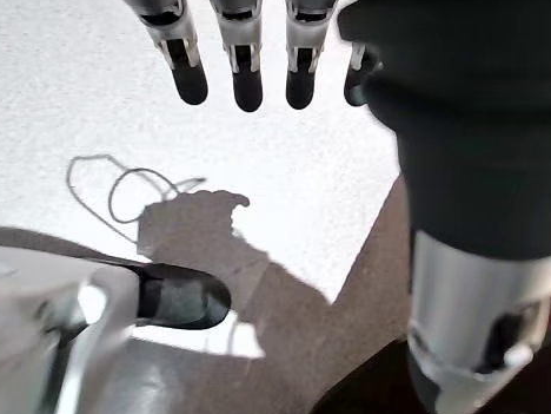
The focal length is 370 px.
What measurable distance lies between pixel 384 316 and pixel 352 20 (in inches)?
20.59

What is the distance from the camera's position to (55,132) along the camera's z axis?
46.1 centimetres

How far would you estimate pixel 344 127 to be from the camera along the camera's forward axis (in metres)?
0.566

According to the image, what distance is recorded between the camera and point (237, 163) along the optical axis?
1.689ft

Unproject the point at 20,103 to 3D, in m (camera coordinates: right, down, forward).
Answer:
(-0.327, -0.133, 0.456)

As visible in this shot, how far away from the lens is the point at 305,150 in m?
0.543

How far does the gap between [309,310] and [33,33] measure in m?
0.524

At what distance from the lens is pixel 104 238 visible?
45.8cm

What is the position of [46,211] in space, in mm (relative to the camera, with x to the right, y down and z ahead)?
(-286, 6, 445)

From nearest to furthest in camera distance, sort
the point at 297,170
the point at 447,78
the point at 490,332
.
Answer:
the point at 447,78, the point at 490,332, the point at 297,170

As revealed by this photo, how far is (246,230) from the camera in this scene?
504 mm

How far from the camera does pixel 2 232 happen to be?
429 millimetres

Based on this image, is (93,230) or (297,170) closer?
(93,230)

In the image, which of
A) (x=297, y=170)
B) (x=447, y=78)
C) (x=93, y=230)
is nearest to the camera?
(x=447, y=78)

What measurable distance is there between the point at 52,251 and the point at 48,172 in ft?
0.329

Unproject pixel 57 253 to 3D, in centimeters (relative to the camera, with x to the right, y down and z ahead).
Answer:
(-26.9, 5.7, 44.0)

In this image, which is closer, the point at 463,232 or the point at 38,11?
the point at 463,232

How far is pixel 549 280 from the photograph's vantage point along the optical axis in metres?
0.068

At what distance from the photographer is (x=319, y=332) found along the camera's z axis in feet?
1.658

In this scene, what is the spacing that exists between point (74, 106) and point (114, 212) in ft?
0.494

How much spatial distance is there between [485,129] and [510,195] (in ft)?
0.038

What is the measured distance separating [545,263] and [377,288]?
49.3cm

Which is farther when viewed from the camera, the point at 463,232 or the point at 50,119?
the point at 50,119
